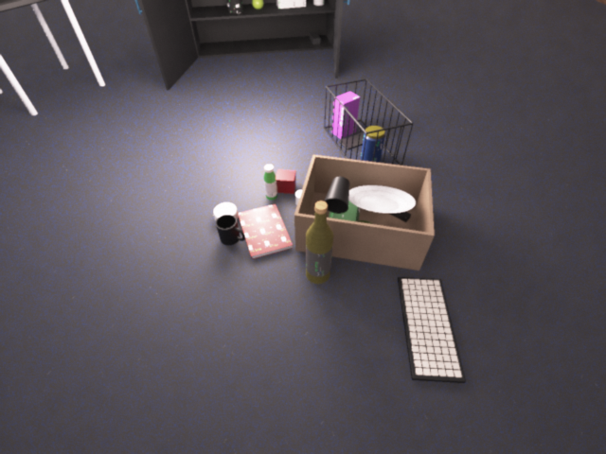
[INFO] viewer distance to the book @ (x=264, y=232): 117.4 cm.
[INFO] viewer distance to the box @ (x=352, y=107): 148.9 cm.
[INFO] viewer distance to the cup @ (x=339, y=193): 104.9 cm.
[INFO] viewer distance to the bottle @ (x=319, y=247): 92.1 cm.
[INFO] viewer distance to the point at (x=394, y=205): 111.2 cm.
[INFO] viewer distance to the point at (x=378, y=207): 109.6 cm.
